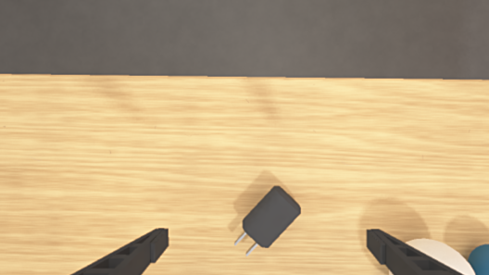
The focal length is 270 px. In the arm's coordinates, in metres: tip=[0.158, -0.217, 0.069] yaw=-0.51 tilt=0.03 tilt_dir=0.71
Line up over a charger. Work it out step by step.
Charger: at (269, 218)
Going straight down, the gripper lands at: (265, 199)
Offset right in the image ≈ 0.003 m
Offset up in the image ≈ -0.013 m
Image right, in the arm's axes = (cos(yaw), sin(yaw)) = (cos(-0.51), sin(-0.51)) = (0.873, -0.488)
Image up, in the arm's axes = (-sin(yaw), cos(yaw)) = (0.488, 0.873)
Move = offset right * image right + offset up * image up = 0.003 * (0.873, -0.488) + (-0.013) * (0.488, 0.873) = (-0.004, -0.013) m
New position = tip + move = (0.158, -0.217) + (-0.004, -0.013) = (0.154, -0.230) m
Length of the move = sqrt((-0.004)^2 + (-0.013)^2) = 0.014 m
Lined up to begin with (within 0.02 m)? 0.014 < 0.02, so yes
